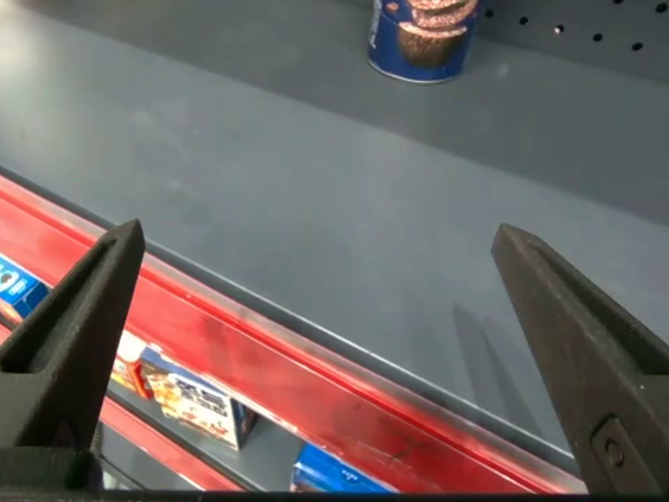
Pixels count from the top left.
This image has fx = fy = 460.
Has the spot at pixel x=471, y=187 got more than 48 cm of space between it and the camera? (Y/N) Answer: N
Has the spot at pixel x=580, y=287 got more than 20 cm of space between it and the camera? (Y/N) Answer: N
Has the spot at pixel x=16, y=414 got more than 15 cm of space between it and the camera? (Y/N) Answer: N
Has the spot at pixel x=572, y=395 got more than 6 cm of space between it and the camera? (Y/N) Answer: Y
